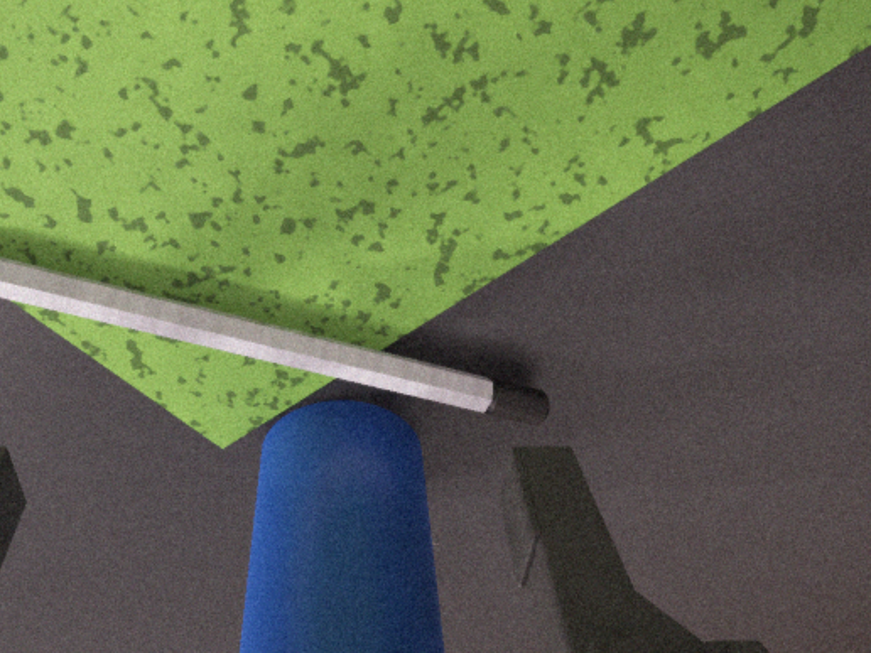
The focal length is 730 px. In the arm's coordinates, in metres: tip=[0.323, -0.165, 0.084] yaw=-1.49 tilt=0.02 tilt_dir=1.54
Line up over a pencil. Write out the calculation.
Pencil: at (220, 329)
Where the gripper would land: (275, 354)
Gap right in the picture: about -0.009 m
Gap up in the picture: about 0.011 m
Picture right, in the arm's axes = (cos(yaw), sin(yaw)) = (cos(-1.49), sin(-1.49)) = (0.081, -0.997)
Picture up, in the arm's axes = (-sin(yaw), cos(yaw)) = (0.997, 0.081)
Move = gap right * picture right + gap up * picture up = -0.009 * (0.081, -0.997) + 0.011 * (0.997, 0.081) = (0.010, 0.010) m
Target = tip + move = (0.323, -0.165) + (0.010, 0.010) = (0.333, -0.155) m
Distance to move = sqrt(0.010^2 + 0.010^2) = 0.014 m
Lined up before the move (within 0.02 m)? 0.014 < 0.02, so yes
